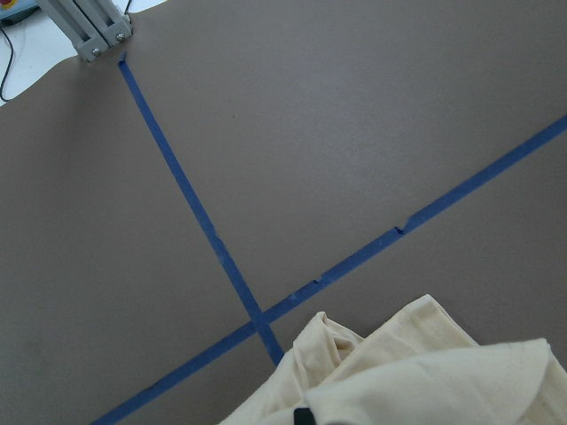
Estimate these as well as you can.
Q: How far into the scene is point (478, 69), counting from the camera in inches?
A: 13.9 inches
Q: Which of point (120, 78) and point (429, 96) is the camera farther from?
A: point (120, 78)
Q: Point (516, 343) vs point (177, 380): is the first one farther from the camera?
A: no
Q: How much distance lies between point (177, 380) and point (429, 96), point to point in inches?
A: 12.1 inches
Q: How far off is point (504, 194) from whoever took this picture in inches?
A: 11.9 inches
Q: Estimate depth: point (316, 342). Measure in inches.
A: 11.1 inches
